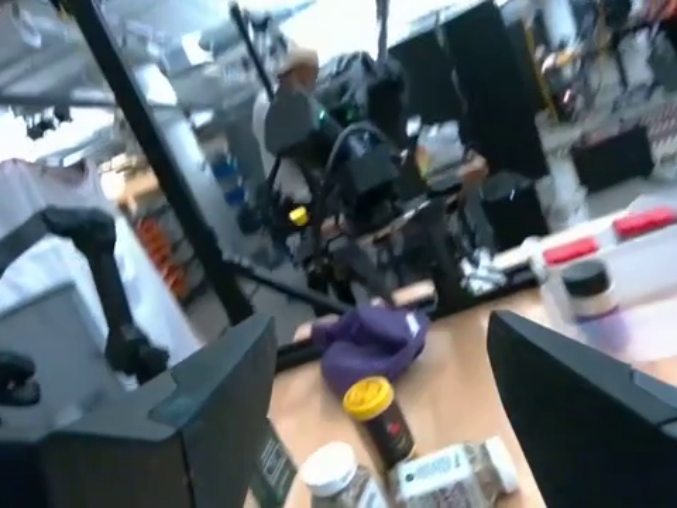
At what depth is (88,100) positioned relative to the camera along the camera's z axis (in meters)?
4.063

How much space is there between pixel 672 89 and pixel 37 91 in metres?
5.921

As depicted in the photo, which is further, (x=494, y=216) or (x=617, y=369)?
(x=494, y=216)

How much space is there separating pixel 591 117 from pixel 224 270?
488.9cm

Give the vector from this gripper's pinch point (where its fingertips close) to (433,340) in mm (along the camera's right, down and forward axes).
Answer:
(140, 120, 612)

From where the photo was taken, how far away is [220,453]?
0.230 feet

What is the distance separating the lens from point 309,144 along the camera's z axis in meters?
0.439

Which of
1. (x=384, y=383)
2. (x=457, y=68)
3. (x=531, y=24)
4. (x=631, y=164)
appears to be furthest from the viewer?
(x=531, y=24)

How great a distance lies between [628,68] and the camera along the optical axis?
14.713 ft

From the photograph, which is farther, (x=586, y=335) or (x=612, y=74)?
(x=612, y=74)

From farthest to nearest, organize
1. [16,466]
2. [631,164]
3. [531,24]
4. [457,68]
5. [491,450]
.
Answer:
[531,24] > [631,164] > [457,68] > [491,450] > [16,466]

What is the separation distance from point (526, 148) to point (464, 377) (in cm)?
314.5

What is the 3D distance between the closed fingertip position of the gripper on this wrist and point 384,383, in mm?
362

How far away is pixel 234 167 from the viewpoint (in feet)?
13.576

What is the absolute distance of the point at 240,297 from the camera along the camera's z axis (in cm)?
84.0

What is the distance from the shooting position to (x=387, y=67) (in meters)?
0.695

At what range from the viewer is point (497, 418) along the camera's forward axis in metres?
0.503

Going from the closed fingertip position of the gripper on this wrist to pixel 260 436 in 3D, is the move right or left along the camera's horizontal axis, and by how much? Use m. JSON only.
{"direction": "left", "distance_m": 0.027}

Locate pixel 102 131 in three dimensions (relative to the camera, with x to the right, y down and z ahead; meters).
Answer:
(-2.226, -1.151, 4.253)

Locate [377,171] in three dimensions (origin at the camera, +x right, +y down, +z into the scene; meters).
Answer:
(0.037, -0.079, 0.435)

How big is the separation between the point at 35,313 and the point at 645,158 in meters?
4.427

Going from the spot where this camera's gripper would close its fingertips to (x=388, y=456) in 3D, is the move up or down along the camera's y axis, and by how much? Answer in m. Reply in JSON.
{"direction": "down", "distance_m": 0.180}

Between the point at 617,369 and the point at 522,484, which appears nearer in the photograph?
the point at 617,369

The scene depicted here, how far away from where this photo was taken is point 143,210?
464.2 centimetres

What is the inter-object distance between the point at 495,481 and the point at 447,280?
1.332ft

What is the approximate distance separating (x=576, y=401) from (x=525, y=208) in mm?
2800

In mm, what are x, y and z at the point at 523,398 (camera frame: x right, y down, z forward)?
(36, 28, 88)
